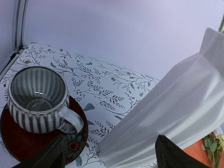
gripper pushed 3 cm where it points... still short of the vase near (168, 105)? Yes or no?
no

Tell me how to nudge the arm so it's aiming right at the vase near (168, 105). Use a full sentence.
The end effector points straight at the vase near (168, 105) after shifting 4.7 cm to the right and 3.1 cm up.

